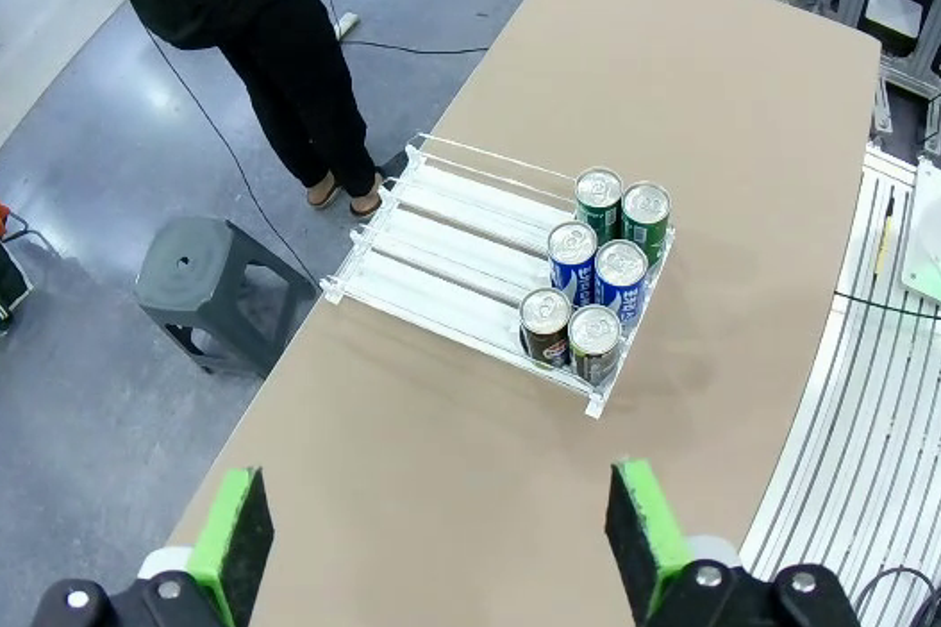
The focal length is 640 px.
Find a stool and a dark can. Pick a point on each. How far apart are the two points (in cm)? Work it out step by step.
Stool: pixel (193, 284), depth ≈ 147.9 cm
Dark can: pixel (547, 308), depth ≈ 63.2 cm
Difference in the image plane ≈ 70.2 cm
Depth difference = 147.9 - 63.2 = 84.7 cm
Distance = √(difference in the image plane² + depth difference²) = √(70.2² + 84.7²) = 110.0 cm
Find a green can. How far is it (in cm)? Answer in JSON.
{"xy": [645, 199], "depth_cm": 64.1}
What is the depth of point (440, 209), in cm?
85.4
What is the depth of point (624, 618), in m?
0.59
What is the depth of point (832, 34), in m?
0.86
